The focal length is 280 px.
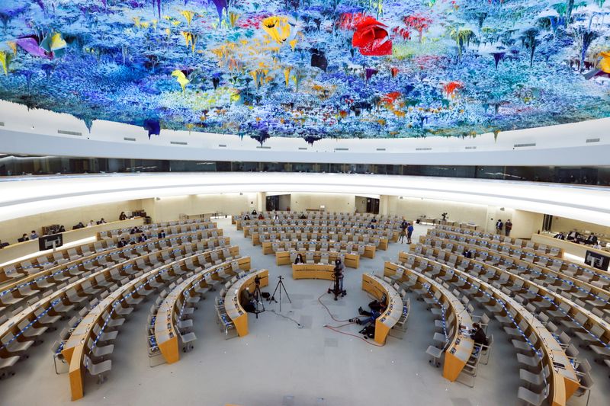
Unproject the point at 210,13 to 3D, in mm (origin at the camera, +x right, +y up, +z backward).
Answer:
(-2071, 4142, -6129)

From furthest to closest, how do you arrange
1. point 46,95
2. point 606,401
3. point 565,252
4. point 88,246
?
point 565,252, point 88,246, point 46,95, point 606,401

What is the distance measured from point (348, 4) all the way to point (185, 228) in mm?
16245

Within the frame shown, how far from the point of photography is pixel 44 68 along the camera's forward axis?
26.9ft

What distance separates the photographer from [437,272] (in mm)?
12555

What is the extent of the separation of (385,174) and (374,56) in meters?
16.8

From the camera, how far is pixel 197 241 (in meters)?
16.4

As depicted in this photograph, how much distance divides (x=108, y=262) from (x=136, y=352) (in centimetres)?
710

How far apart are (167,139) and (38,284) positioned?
12.5 meters

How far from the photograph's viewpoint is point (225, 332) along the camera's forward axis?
341 inches

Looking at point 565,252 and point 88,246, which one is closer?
point 88,246

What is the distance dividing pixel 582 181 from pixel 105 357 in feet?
66.8

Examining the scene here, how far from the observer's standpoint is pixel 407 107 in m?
13.1

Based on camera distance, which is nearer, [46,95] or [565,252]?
[46,95]

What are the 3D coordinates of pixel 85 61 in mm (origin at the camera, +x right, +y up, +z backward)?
(-6181, 3999, -7922)

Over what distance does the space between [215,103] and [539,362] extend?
47.7 feet

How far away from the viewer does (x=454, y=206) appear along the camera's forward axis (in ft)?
77.4

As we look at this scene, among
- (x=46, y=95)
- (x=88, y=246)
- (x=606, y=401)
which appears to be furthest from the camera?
(x=88, y=246)

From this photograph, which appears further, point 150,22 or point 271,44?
point 271,44

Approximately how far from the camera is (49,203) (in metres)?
13.4

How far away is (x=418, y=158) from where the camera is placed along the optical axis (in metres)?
21.1

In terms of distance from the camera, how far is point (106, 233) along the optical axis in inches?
659

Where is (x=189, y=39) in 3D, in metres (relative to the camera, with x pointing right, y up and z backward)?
(-2.92, 4.14, -7.10)
